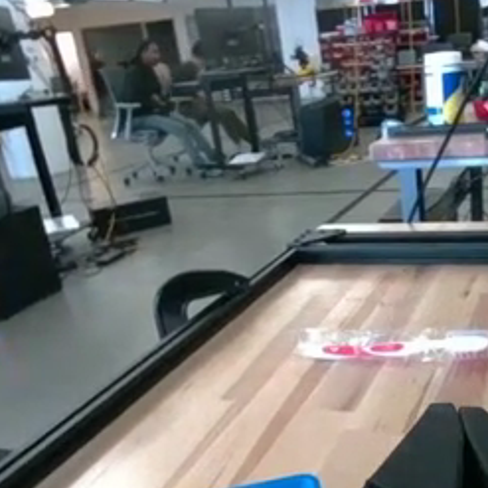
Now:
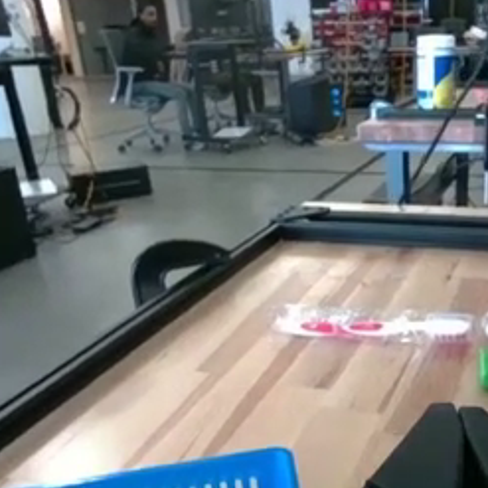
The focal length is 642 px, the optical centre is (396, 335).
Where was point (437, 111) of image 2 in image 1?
[448, 127]
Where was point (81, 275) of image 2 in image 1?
[106, 307]
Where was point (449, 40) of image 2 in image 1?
[456, 56]
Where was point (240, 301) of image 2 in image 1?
[261, 327]
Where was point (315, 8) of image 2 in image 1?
[322, 32]
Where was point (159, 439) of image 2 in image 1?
[187, 470]
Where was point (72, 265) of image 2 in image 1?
[96, 298]
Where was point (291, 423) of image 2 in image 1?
[316, 448]
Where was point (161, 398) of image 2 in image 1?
[188, 428]
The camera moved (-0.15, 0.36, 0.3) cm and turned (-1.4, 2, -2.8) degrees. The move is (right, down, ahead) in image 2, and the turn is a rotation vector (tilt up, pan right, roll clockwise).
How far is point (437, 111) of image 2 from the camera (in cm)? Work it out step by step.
In image 1: (448, 127)
Lens distortion: small
Corrected for the turn = (448, 127) rotated by (1.4, -2, 2.8) degrees = (436, 112)
Disparity in x = 436 − 437 = -1 px, too small to triangulate
Depth ≈ 183.6 cm
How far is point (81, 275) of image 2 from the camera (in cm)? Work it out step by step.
In image 1: (106, 307)
Lens distortion: small
Corrected for the turn = (106, 307) rotated by (1.4, -2, 2.8) degrees = (80, 276)
Disparity in x = 80 − 81 = -1 px, too small to triangulate
Depth ≈ 319.7 cm
